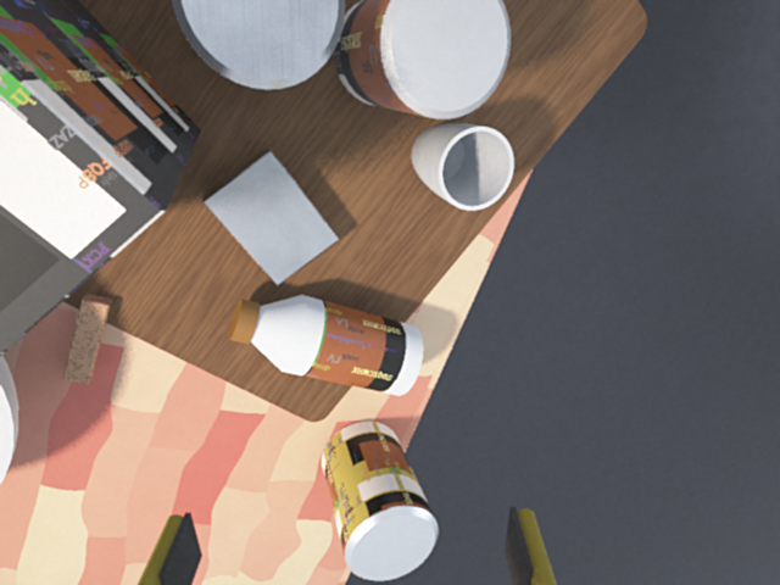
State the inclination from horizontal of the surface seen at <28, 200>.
0°
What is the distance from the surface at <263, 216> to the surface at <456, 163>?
14.9 centimetres
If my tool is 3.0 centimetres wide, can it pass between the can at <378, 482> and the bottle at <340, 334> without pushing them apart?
yes
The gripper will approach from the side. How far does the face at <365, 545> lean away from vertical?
90°
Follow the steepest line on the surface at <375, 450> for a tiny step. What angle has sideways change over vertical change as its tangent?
0°
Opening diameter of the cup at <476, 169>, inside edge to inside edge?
4.7 centimetres
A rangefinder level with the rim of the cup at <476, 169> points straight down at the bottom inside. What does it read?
6.2 centimetres
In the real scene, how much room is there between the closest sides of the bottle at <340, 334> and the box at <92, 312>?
8.0 centimetres
